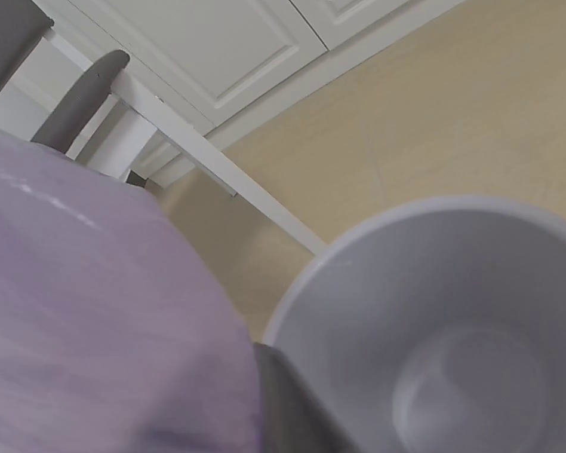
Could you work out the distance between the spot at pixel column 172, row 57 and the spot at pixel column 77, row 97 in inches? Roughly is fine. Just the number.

22

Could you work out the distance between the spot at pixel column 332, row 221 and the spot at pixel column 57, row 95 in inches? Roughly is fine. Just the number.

36

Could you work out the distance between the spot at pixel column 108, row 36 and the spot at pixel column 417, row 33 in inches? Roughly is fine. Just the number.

31

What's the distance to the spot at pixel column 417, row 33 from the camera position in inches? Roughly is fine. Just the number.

26

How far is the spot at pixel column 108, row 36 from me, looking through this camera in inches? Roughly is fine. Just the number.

25

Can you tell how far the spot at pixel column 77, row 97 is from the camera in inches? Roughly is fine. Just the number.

9

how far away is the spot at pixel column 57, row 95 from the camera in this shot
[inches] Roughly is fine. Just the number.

30

